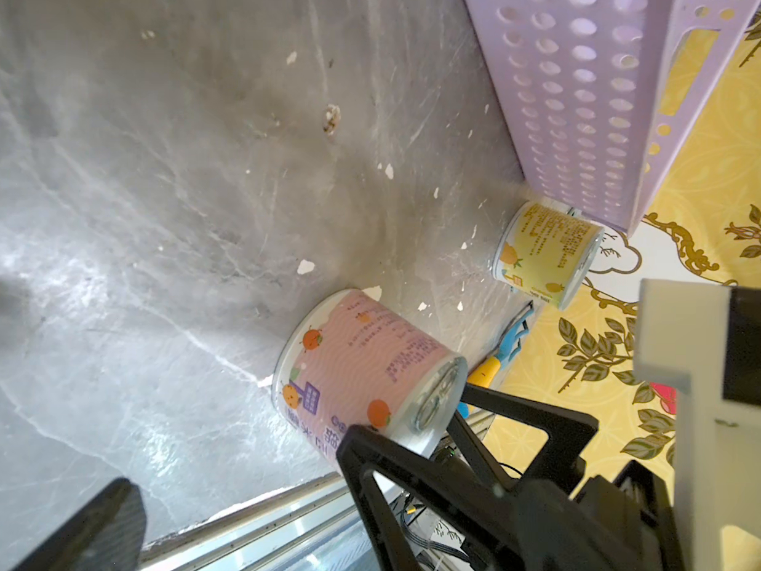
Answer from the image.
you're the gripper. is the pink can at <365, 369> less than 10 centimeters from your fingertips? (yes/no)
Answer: yes
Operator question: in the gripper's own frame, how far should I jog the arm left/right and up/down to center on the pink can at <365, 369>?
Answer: right 1.7 centimeters, down 2.5 centimeters
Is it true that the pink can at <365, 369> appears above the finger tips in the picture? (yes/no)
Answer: yes
